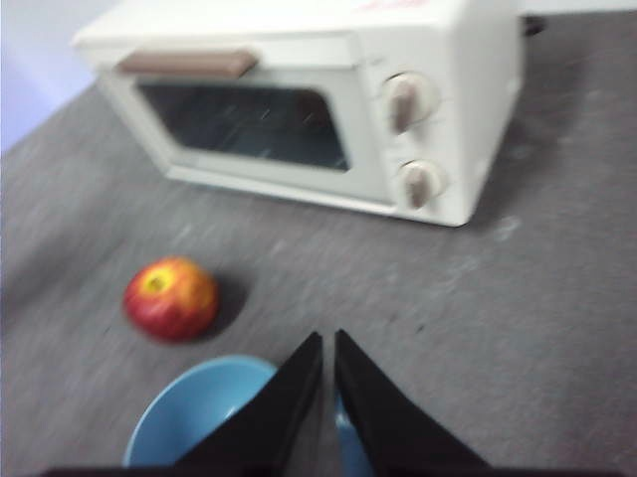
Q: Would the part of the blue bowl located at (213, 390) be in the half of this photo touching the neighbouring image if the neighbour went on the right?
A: No.
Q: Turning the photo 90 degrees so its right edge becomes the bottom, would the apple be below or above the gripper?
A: Above.
